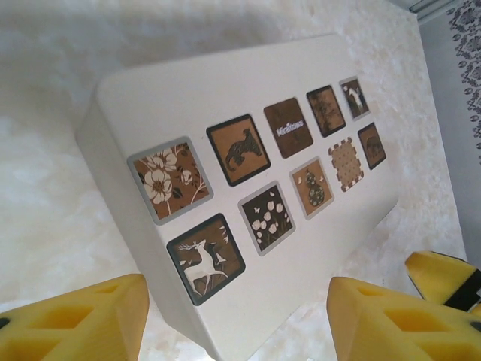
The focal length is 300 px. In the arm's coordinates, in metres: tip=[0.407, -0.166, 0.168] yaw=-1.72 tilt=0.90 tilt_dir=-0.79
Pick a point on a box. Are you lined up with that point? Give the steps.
Box: at (248, 98)
Spot straight below the gripper: (110, 266)
Gap right in the image: about 0.055 m
Gap up in the image: about 0.112 m
Image right, in the arm's axes = (cos(yaw), sin(yaw)) = (cos(-1.72), sin(-1.72)) = (-0.149, -0.989)
Image up, in the arm's axes = (-sin(yaw), cos(yaw)) = (0.989, -0.149)
Move = gap right * image right + gap up * image up = 0.055 * (-0.149, -0.989) + 0.112 * (0.989, -0.149) = (0.103, -0.071) m
Target = tip + move = (0.407, -0.166) + (0.103, -0.071) = (0.510, -0.237) m
Distance to move = sqrt(0.103^2 + (-0.071)^2) = 0.125 m
Lined up (within 0.02 m)? 0.125 >= 0.02, so no
